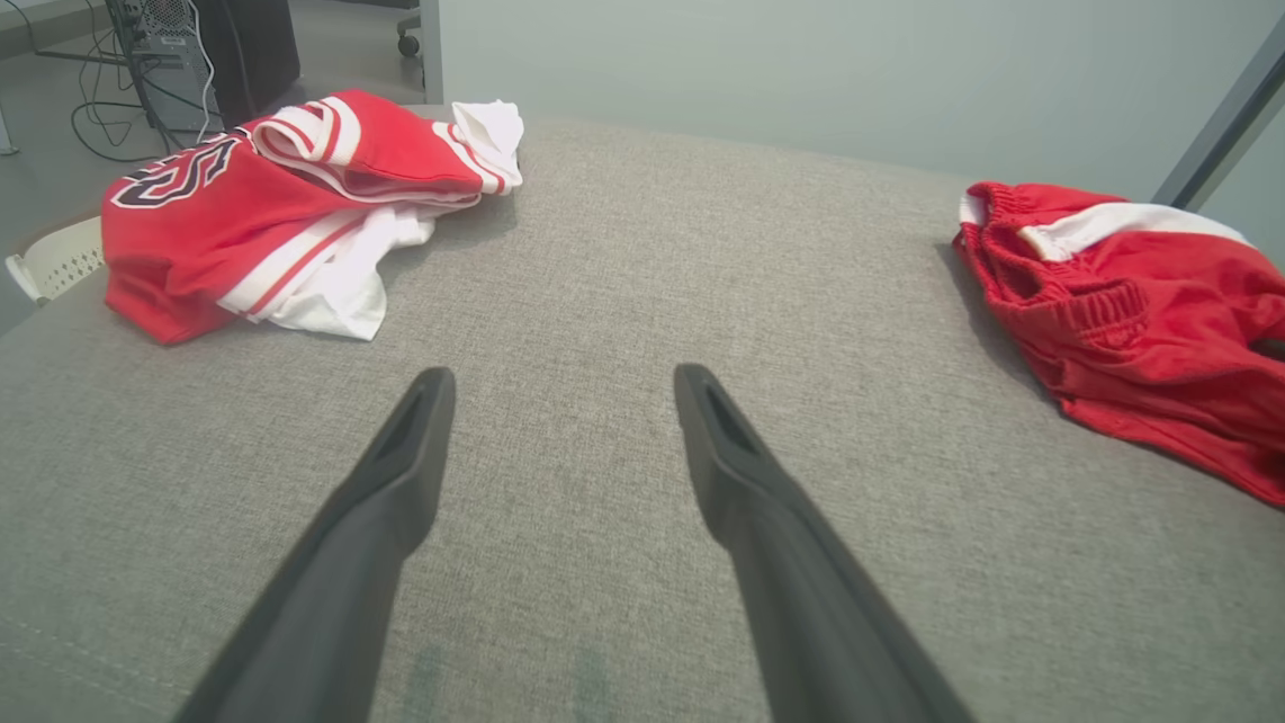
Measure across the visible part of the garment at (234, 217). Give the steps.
True size ≈ 15.5 cm
Opposite edges: (102, 220), (442, 213)
Size in pixels = √((442 - 102)² + (220 - 213)²) = 340 px
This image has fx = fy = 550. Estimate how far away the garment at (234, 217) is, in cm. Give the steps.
Depth = focal length · true size / size in pixels = 550 · 15.5 / 340 = 25.1 cm
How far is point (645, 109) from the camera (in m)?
0.732
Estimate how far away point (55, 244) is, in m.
0.713
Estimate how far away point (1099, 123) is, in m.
0.632
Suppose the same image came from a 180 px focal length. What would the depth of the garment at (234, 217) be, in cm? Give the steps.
Depth = focal length · true size / size in pixels = 180 · 15.5 / 340 = 8.2 cm
